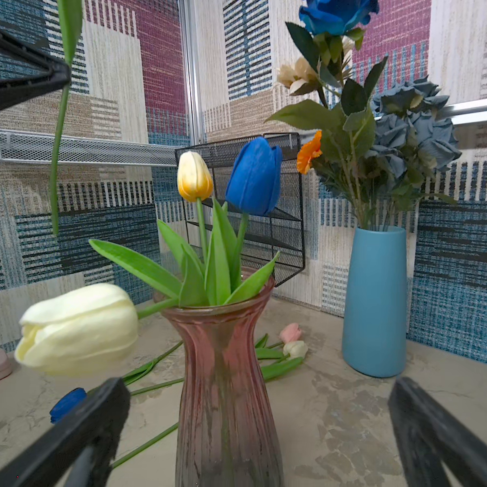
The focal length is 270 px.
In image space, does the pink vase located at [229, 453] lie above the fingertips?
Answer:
No.
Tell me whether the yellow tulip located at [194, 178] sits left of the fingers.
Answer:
yes
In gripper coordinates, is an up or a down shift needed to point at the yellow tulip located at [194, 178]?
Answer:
Move up.
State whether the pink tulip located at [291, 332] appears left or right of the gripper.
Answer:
For the pink tulip located at [291, 332], it's right.
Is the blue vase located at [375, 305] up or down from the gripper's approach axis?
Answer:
You'd move down.
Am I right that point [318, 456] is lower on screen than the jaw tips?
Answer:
Yes.
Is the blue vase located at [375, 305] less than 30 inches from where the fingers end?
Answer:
yes
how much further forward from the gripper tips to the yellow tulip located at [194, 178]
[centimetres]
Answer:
19.3 centimetres or so.
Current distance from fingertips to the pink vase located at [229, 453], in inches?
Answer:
6.4 inches from the fingertips.
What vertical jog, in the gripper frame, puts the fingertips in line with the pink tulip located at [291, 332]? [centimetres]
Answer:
It's 28.4 centimetres down.
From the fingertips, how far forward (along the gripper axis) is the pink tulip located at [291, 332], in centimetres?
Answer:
Something like 32.0 centimetres.
